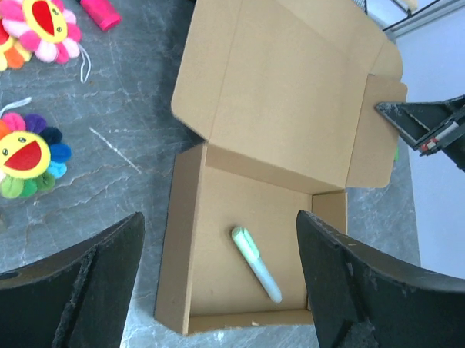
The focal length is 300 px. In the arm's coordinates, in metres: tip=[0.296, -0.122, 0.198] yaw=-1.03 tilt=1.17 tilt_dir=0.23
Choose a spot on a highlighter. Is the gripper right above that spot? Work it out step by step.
Highlighter: pixel (108, 19)
Going straight down, the gripper lands at: (109, 227)
Gap right in the image ~ -0.022 m
Gap up in the image ~ 0.209 m
Image right, in the arm's axes = (cos(yaw), sin(yaw)) = (cos(-1.03), sin(-1.03)) = (0.515, -0.857)
Image up, in the arm's axes = (-sin(yaw), cos(yaw)) = (0.857, 0.515)
Move = gap right * image right + gap up * image up = -0.022 * (0.515, -0.857) + 0.209 * (0.857, 0.515) = (0.168, 0.126) m
Goal = tip + move = (0.296, -0.122) + (0.168, 0.126) = (0.464, 0.004) m
Distance to move = sqrt(0.168**2 + 0.126**2) = 0.210 m
Lined up (within 0.02 m)? 0.210 >= 0.02, so no
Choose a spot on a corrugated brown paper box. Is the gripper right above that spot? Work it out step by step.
Corrugated brown paper box: pixel (284, 77)
Going straight down, the gripper lands at: (109, 227)
Gap right in the image ~ 0.159 m
Gap up in the image ~ 0.172 m
Image right, in the arm's axes = (cos(yaw), sin(yaw)) = (cos(-1.03), sin(-1.03)) = (0.515, -0.857)
Image up, in the arm's axes = (-sin(yaw), cos(yaw)) = (0.857, 0.515)
Move = gap right * image right + gap up * image up = 0.159 * (0.515, -0.857) + 0.172 * (0.857, 0.515) = (0.229, -0.048) m
Goal = tip + move = (0.296, -0.122) + (0.229, -0.048) = (0.525, -0.170) m
Distance to move = sqrt(0.229**2 + (-0.048)**2) = 0.234 m
Lined up (within 0.02 m)? 0.234 >= 0.02, so no
